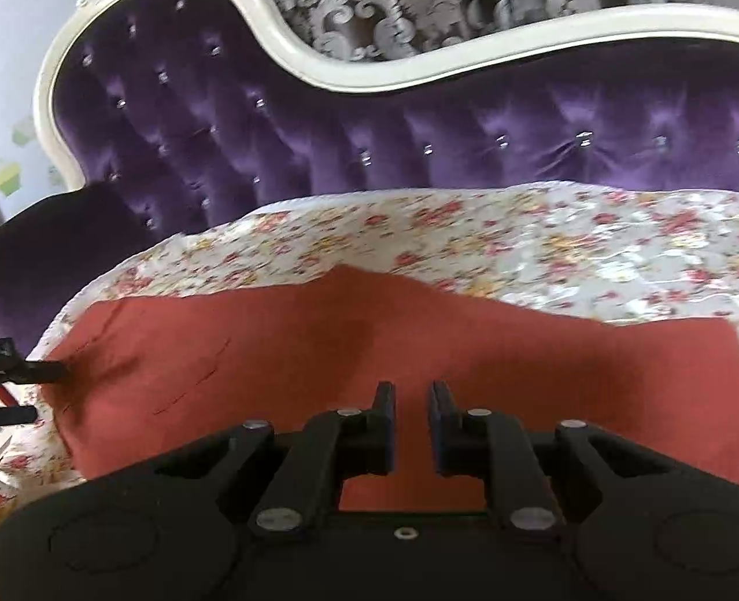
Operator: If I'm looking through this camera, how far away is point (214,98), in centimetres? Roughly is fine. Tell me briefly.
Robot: In camera coordinates, point (214,98) has a depth of 59 cm.
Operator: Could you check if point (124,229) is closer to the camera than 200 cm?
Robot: Yep
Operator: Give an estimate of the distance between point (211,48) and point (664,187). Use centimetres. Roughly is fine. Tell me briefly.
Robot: Going straight from point (211,48) to point (664,187) covers 65 cm.
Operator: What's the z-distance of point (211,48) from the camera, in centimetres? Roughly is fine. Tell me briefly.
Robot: Looking through the camera, point (211,48) is about 56 cm away.
